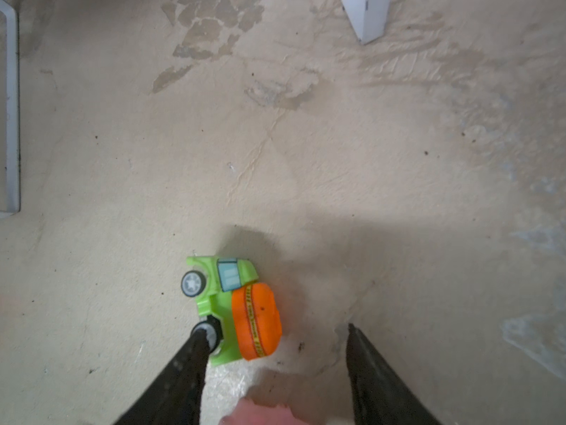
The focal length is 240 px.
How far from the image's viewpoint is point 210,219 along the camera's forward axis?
143 millimetres

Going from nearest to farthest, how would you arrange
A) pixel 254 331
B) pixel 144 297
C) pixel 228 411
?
1. pixel 254 331
2. pixel 228 411
3. pixel 144 297

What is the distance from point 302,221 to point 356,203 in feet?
0.096

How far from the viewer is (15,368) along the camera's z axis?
0.162 metres

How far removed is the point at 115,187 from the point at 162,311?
0.088 m

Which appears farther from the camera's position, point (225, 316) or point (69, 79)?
point (69, 79)

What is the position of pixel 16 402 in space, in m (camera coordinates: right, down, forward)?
(-0.178, 0.119, 0.157)

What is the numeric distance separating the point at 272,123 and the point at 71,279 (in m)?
0.168

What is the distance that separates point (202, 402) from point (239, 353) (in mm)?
51

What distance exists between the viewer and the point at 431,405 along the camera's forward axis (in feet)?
0.343

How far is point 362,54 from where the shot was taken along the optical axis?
13.6 centimetres

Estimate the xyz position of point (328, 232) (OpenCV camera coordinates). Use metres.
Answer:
(0.023, 0.010, 0.126)

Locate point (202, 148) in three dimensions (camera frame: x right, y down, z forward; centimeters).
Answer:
(-5.2, -3.9, 15.2)

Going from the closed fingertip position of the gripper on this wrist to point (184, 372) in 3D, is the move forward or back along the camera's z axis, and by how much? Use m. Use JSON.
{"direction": "back", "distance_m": 0.023}

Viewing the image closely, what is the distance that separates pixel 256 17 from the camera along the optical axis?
15.7cm

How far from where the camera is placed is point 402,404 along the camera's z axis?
0.204 feet

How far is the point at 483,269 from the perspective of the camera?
4.23 inches

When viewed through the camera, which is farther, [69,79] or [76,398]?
[69,79]

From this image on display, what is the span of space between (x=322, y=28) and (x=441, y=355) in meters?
0.174

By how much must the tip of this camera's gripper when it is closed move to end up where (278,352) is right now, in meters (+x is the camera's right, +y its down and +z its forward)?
(0.001, 0.017, 0.027)

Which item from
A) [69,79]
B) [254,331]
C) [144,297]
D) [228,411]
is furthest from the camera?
[69,79]

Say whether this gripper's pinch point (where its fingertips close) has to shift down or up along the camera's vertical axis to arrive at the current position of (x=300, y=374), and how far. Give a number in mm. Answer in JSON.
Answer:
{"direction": "down", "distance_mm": 25}

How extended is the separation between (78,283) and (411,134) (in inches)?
8.80

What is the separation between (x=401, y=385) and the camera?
0.068 metres

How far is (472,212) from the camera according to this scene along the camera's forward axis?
0.112 m

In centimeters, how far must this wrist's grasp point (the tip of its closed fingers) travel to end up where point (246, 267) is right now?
3.6
